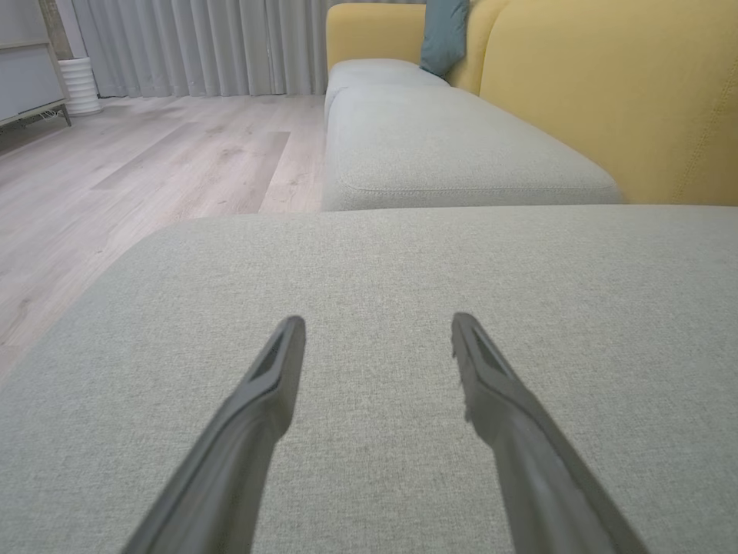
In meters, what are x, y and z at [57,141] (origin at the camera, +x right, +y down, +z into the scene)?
(-1.815, -0.793, 2.189)

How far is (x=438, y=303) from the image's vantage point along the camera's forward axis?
1.010ft

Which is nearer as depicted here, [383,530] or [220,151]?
[383,530]

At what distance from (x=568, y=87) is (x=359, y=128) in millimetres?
537

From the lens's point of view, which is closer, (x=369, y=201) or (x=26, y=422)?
(x=26, y=422)

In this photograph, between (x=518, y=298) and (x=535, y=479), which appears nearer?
(x=535, y=479)

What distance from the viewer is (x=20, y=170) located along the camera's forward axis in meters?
1.772

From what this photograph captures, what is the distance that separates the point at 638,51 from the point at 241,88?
347.1 centimetres

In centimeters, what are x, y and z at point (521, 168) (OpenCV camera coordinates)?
(28.3, -20.2, 69.6)

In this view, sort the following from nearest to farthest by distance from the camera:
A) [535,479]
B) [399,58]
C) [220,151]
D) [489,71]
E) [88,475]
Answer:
[535,479], [88,475], [489,71], [220,151], [399,58]

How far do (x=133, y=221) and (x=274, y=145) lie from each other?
97.7 cm

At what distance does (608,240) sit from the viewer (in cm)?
39.4

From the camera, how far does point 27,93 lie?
213.6cm

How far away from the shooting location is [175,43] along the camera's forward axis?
324.5 cm

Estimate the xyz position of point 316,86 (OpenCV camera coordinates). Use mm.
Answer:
(-481, -1750, 3520)

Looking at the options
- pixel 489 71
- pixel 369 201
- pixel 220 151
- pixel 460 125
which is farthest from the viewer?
pixel 220 151

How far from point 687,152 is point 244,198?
1335 millimetres

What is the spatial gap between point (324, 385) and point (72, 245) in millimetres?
1299

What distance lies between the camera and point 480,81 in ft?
5.121

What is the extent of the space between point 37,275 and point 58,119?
2400 mm

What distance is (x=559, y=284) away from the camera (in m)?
0.326

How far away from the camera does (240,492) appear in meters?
0.061

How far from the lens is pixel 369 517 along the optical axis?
0.184 meters
